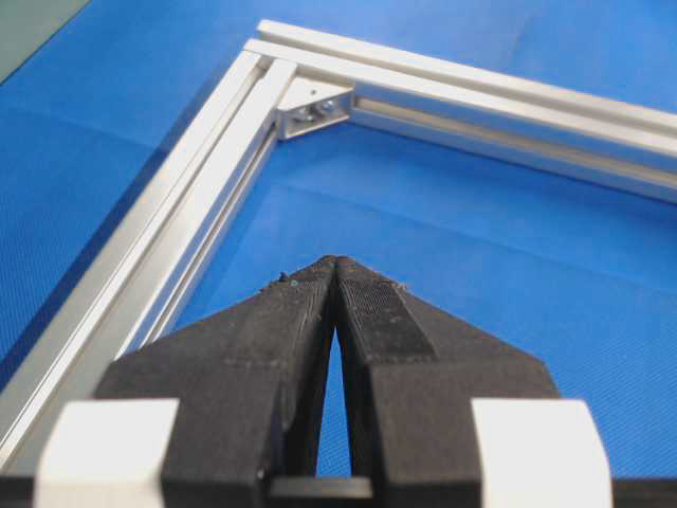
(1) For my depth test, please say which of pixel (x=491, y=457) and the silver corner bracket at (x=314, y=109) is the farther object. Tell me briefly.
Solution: The silver corner bracket at (x=314, y=109) lies farther out.
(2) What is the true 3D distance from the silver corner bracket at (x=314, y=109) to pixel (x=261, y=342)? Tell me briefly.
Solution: That's roughly 252 mm.
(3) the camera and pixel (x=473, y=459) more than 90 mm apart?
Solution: No.
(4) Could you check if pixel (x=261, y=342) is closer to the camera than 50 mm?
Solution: No.
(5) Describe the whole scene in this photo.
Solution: A black two-fingered gripper with white patches reaches in from the bottom of the picture over a blue surface. Silver metal rails meet at a corner near the top left, where a small metal piece with screws is fixed. A greenish area shows in the top left corner.
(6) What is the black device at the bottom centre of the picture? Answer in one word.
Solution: Gripper
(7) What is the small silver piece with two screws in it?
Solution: It is a metal corner bracket joining two rails.
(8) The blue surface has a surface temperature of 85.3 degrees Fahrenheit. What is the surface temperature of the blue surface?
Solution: 85.3 degrees Fahrenheit
